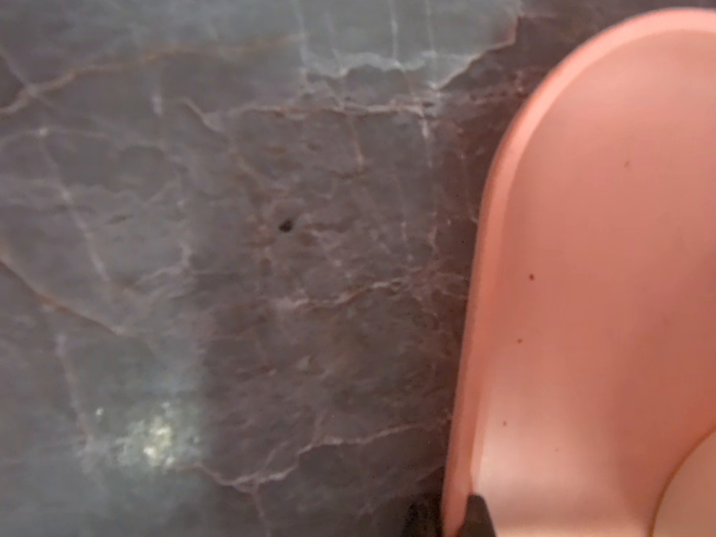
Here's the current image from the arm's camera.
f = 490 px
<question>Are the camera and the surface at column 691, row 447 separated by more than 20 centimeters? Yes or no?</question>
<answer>No.</answer>
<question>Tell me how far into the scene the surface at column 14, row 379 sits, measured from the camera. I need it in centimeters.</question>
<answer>9.0 centimeters or so.</answer>
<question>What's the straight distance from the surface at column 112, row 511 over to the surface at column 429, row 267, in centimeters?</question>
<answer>About 6.8 centimeters, straight-line.</answer>
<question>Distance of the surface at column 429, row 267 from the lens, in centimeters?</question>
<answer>8.9 centimeters.</answer>
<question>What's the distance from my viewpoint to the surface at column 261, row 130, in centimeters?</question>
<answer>8.3 centimeters or so.</answer>
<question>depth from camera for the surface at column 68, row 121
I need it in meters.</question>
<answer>Around 0.082 meters.</answer>
